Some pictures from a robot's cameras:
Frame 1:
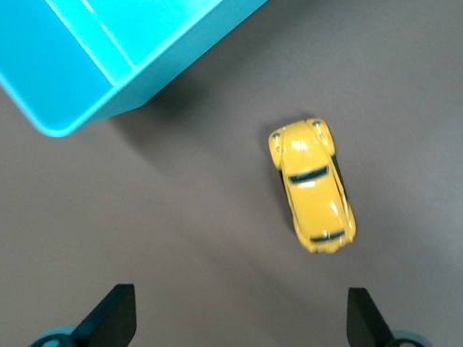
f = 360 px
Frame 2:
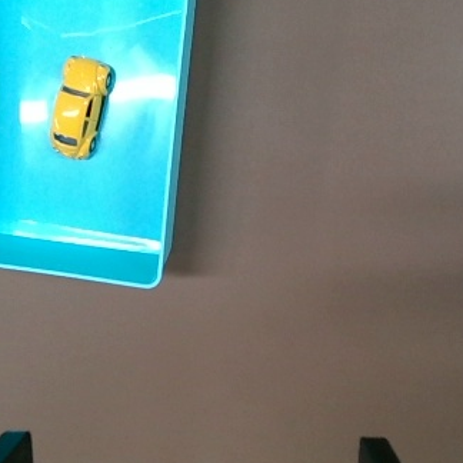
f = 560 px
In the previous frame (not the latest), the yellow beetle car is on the right.
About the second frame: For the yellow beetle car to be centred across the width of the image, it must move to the right.
